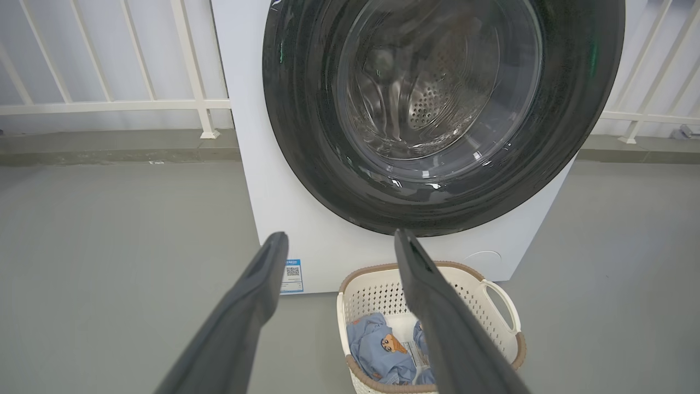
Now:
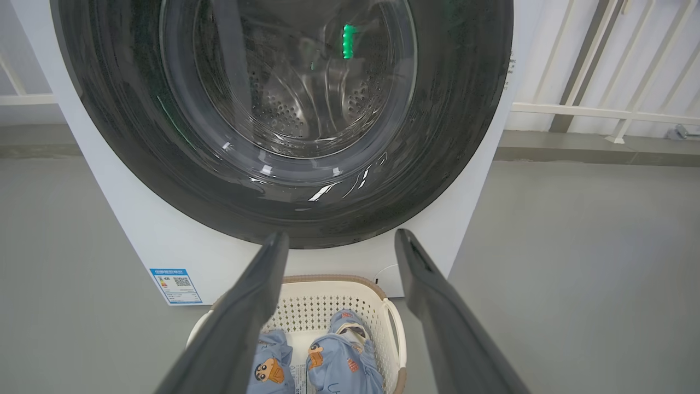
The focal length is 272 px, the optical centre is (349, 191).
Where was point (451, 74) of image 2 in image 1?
[566, 91]
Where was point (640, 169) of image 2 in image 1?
[652, 167]
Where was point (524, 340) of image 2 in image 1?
[585, 316]
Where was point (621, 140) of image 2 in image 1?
[633, 140]
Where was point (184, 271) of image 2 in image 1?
[298, 261]
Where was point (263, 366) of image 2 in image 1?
[386, 341]
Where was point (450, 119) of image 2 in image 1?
[560, 126]
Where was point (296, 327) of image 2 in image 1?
[391, 310]
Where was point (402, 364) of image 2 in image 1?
[518, 329]
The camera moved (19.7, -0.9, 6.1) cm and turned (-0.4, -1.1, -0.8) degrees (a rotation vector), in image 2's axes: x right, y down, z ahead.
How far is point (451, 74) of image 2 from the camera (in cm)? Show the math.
Same point in image 1: (566, 91)
Lens distortion: too large to triangulate
Depth ~ 29.7 cm
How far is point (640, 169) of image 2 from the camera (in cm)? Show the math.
Same point in image 1: (652, 167)
Lens distortion: too large to triangulate
Depth ~ 117.0 cm
